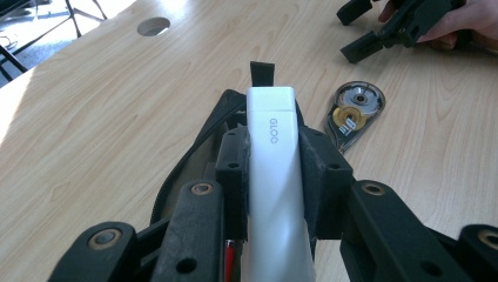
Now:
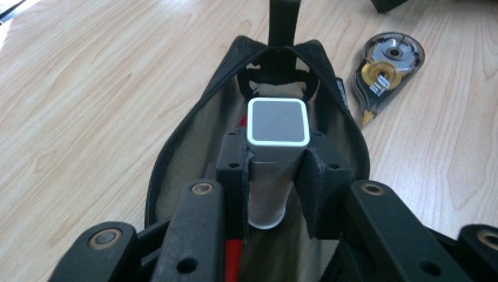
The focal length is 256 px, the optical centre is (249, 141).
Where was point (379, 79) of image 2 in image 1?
[347, 121]
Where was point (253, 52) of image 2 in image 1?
[239, 102]
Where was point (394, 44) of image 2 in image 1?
[359, 91]
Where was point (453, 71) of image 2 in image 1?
[412, 113]
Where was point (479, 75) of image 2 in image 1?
[433, 117]
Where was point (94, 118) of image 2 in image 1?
[104, 153]
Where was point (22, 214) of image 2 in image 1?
[38, 238]
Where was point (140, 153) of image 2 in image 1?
[143, 184]
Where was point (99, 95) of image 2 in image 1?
[109, 133]
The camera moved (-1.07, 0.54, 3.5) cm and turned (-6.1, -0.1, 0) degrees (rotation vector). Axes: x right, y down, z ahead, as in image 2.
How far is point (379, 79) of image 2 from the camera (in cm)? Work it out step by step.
In image 1: (347, 121)
Lens distortion: small
Without the rotation = (347, 121) rotated by (6.1, 0.1, 0) degrees = (349, 93)
Shift in x = 349 - 379 = -30 px
Pixels from centre = 349 - 249 = 100 px
Depth = (focal length × move right - pixels from centre × move ahead) / shift = (256 × (-1.07) - 100 × 3.5) / (-30) = (-273.92 - 350) / (-30) = -623.92 / (-30) = 20.8 cm
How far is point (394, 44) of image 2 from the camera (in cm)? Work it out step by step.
In image 1: (359, 91)
Lens distortion: small
Without the rotation = (359, 91) rotated by (6.1, 0.1, 0) degrees = (363, 62)
Shift in x = 363 - 394 = -31 px
Pixels from centre = 363 - 249 = 114 px
Depth = (focal length × move right - pixels from centre × move ahead) / shift = (256 × (-1.07) - 114 × 3.5) / (-31) = (-273.92 - 399) / (-31) = -672.92 / (-31) = 21.7 cm
